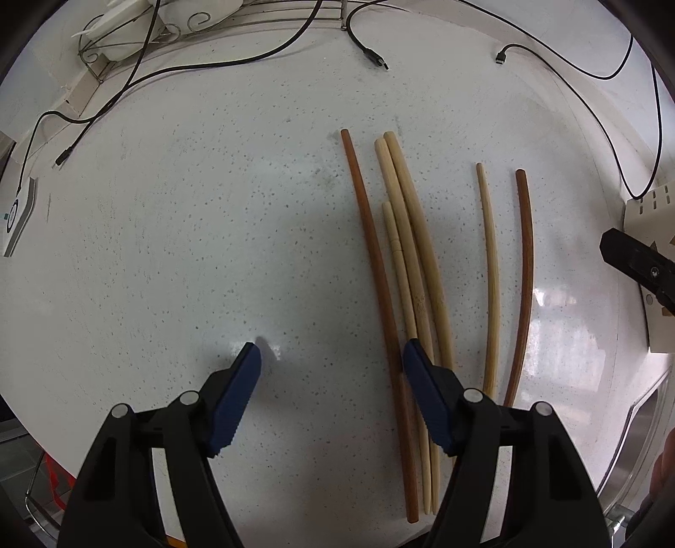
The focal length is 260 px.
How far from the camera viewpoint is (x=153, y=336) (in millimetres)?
122

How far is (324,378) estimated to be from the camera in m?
0.12

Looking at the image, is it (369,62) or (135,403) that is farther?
(369,62)

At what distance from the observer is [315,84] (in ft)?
0.47

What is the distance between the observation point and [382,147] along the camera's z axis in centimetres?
13.6

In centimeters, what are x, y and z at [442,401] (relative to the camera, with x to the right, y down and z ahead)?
(3.4, 3.7, 7.0)

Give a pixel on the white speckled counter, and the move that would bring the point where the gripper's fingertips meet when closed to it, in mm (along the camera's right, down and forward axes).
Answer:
(168, 252), offset (-96, -52, -3)

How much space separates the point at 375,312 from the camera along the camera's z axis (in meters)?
0.13

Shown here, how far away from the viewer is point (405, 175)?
133 mm

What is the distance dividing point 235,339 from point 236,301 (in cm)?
2.0

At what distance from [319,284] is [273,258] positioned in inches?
1.07

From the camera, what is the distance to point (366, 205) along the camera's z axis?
13.3 centimetres

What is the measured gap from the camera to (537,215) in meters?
0.14

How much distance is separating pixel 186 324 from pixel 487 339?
0.17 meters

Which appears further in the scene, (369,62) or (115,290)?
(369,62)

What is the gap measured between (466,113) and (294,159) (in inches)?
5.35

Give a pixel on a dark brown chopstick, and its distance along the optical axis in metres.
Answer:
(371,252), 0.130 metres

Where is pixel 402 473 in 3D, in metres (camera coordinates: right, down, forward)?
(0.040, 0.113, 0.119)

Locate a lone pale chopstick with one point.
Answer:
[491,274]
